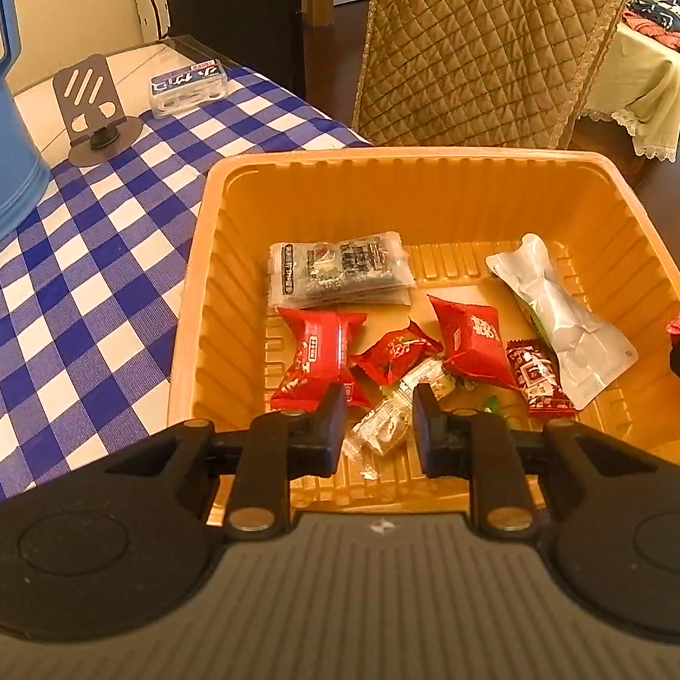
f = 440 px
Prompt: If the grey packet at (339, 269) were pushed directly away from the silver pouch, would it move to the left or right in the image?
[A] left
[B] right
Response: A

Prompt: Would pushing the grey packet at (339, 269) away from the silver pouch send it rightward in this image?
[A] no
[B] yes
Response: A

